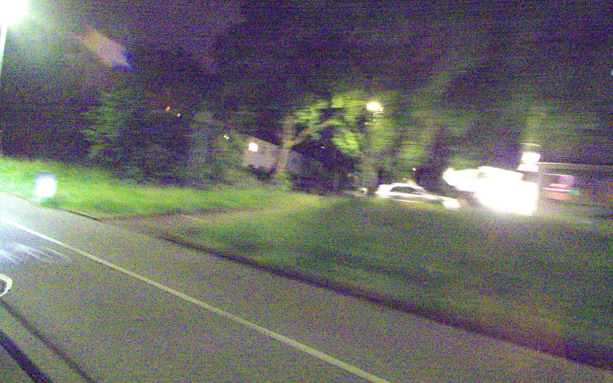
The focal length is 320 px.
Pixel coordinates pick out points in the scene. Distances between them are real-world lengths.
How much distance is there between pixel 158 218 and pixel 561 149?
18.8 meters

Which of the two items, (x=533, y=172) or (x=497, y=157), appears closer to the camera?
(x=497, y=157)

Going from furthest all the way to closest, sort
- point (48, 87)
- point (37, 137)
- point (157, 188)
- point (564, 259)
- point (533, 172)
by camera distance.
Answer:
point (48, 87) > point (37, 137) > point (533, 172) > point (157, 188) > point (564, 259)

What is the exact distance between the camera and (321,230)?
7873 mm

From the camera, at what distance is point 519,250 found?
5.83m

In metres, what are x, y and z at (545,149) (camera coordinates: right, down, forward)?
(12.33, -2.54, 16.32)

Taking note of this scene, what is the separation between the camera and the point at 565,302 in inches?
167

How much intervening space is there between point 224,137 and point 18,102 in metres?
34.5

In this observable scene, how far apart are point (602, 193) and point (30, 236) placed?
21714 mm

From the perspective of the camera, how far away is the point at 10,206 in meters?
9.53

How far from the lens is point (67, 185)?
12.3 meters

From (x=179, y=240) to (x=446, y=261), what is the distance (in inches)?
212

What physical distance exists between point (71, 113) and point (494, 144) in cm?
3303

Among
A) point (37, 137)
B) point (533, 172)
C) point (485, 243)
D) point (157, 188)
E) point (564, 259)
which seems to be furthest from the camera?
point (37, 137)

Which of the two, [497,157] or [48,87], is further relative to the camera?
[48,87]

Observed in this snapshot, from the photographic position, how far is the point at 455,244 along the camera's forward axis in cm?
648

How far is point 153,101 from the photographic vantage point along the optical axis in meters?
17.1

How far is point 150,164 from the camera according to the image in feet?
48.4

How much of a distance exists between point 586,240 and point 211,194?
13.1 metres

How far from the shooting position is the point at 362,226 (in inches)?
289

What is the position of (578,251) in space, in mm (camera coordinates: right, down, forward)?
(4677, 858, 5449)

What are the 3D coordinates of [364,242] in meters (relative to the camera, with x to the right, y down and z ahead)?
(1.22, 0.88, 6.83)

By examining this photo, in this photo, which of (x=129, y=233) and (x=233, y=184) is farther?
(x=233, y=184)
